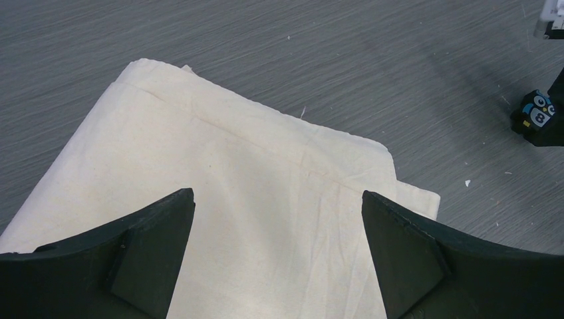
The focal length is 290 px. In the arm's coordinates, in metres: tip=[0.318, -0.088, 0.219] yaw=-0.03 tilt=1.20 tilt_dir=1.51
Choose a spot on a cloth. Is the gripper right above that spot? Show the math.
Cloth: at (279, 172)
Spot straight below the gripper: (268, 223)
Gap right in the image ≈ 0.010 m
Gap up in the image ≈ 0.048 m
Image right, in the arm's axes = (cos(yaw), sin(yaw)) = (cos(-0.03), sin(-0.03)) = (1.000, -0.030)
Image up, in the arm's axes = (-sin(yaw), cos(yaw)) = (0.030, 1.000)
Move = gap right × image right + gap up × image up = 0.010 × (1.000, -0.030) + 0.048 × (0.030, 1.000) = (0.011, 0.048) m
Goal = tip + move = (0.318, -0.088) + (0.011, 0.048) = (0.329, -0.040) m
Distance to move = √(0.011² + 0.048²) = 0.049 m
Lined up (within 0.02 m)? 0.049 ≥ 0.02, so no
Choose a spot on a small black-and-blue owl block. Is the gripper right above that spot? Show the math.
Small black-and-blue owl block: at (531, 111)
Spot straight below the gripper: (268, 223)
Gap right in the image ≈ 0.371 m
Gap up in the image ≈ 0.163 m
Image right, in the arm's axes = (cos(yaw), sin(yaw)) = (cos(-0.03), sin(-0.03)) = (1.000, -0.030)
Image up, in the arm's axes = (-sin(yaw), cos(yaw)) = (0.030, 1.000)
Move = gap right × image right + gap up × image up = 0.371 × (1.000, -0.030) + 0.163 × (0.030, 1.000) = (0.376, 0.152) m
Goal = tip + move = (0.318, -0.088) + (0.376, 0.152) = (0.694, 0.064) m
Distance to move = √(0.376² + 0.152²) = 0.406 m
Lined up (within 0.02 m)? 0.406 ≥ 0.02, so no
